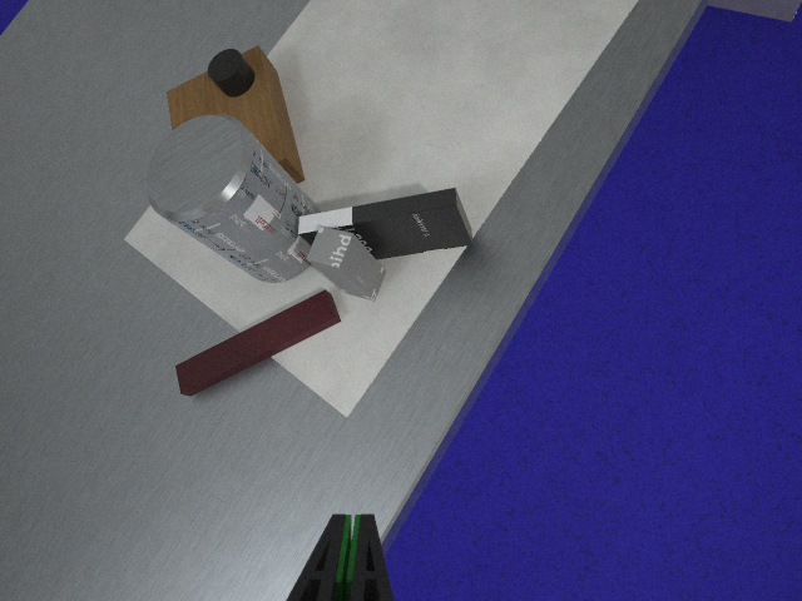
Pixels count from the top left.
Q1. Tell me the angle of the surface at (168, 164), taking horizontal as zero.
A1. 0°

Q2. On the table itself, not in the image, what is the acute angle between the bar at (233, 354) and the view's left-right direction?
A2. 22°

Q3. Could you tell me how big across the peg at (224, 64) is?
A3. 3.1cm

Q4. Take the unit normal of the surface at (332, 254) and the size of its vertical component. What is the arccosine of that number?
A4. 0°

